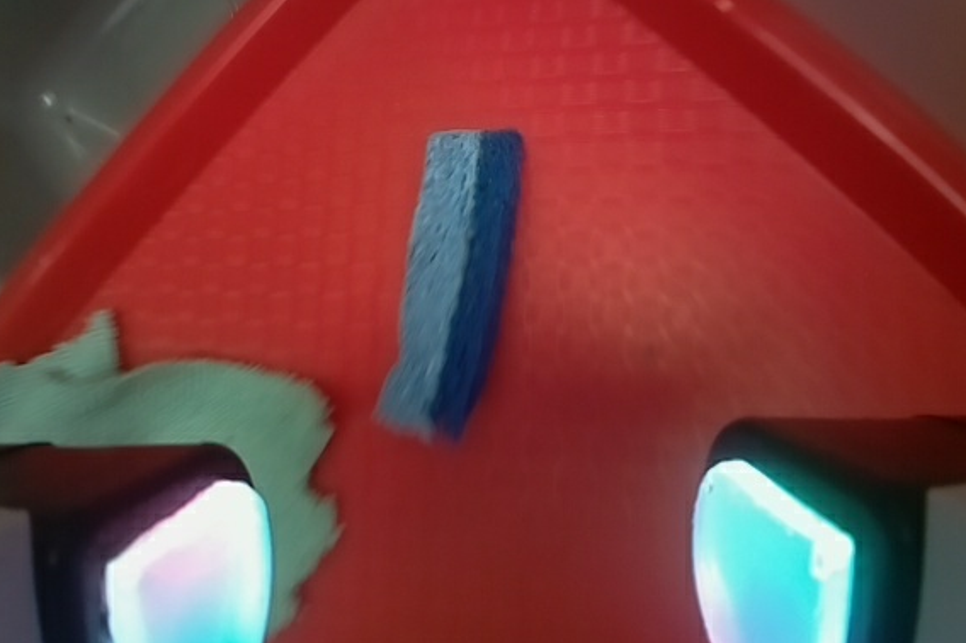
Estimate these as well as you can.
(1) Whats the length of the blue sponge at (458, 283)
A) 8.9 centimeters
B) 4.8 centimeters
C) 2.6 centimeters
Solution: A
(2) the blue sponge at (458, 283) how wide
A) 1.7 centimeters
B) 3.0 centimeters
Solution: B
